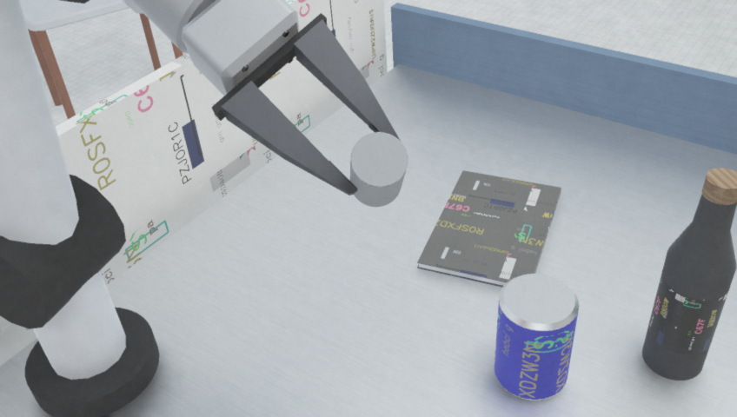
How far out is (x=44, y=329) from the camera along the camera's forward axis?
2.314 ft

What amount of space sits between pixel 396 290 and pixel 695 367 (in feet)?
1.074

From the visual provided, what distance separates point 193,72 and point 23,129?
40.8 cm

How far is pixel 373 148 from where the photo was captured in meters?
0.441

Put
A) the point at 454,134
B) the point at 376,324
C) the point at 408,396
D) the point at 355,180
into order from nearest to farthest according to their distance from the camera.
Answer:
the point at 355,180
the point at 408,396
the point at 376,324
the point at 454,134

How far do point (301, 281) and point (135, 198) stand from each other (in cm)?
24.7

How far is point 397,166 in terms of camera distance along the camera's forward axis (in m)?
0.438

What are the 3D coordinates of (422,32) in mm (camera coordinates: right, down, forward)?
(91, -296, 1244)

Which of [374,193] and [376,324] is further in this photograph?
[376,324]

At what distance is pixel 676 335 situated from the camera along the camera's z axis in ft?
2.330

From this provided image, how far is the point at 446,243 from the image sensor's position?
0.915m

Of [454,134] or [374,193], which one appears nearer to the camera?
[374,193]

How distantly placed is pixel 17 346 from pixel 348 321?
0.394 m

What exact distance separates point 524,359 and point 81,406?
0.437m

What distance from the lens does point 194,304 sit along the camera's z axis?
87.2cm

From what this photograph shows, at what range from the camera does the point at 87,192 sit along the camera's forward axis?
2.255ft

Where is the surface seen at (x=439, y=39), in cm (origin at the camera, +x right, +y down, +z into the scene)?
(11.8, -28.2, 123.2)

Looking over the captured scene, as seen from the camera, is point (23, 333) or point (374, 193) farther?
point (23, 333)

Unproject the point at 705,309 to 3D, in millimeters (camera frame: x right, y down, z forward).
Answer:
(310, 93, 681)

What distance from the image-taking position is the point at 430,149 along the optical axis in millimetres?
1095

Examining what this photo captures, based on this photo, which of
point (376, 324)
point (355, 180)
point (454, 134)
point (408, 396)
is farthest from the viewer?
point (454, 134)

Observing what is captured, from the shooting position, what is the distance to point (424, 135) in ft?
3.699

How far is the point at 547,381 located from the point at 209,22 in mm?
470
